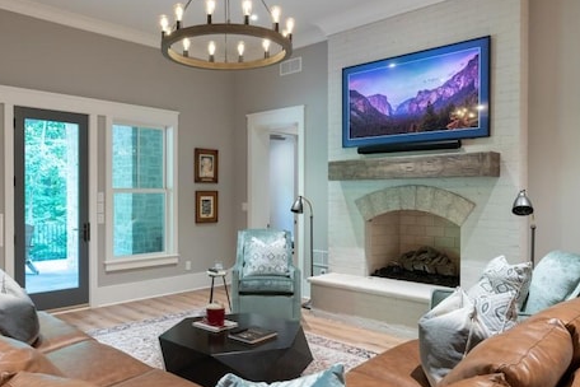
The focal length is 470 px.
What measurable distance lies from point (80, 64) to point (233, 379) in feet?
16.7

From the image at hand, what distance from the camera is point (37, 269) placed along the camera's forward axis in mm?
4929

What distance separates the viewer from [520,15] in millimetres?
4351

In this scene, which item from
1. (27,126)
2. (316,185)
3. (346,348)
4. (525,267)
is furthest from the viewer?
(316,185)

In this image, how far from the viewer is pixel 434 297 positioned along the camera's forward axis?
121 inches

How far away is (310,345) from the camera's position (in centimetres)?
408

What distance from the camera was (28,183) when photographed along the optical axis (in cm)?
485

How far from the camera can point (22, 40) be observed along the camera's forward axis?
15.6ft

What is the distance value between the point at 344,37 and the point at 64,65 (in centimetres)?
318

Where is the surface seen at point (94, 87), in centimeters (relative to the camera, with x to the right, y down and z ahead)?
(-229, -125, 536)

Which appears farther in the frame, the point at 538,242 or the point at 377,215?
the point at 377,215

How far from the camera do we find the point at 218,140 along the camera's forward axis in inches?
267

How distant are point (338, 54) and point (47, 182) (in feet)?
11.8

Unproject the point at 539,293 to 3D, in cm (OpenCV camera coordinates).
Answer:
(140, 57, 281)

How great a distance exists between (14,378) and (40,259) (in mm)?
4298

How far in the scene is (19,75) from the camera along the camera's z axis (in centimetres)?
473

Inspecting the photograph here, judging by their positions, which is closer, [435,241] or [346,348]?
[346,348]

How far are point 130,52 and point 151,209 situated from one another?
1.99 meters

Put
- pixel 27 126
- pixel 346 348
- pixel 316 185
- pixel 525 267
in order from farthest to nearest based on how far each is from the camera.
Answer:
pixel 316 185
pixel 27 126
pixel 346 348
pixel 525 267

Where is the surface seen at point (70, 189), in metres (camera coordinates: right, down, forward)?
(-2.52, -0.05, 5.19)

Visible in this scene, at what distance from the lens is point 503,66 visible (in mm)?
4438

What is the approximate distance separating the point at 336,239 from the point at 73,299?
3.11 metres

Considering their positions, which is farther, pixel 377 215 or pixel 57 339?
pixel 377 215
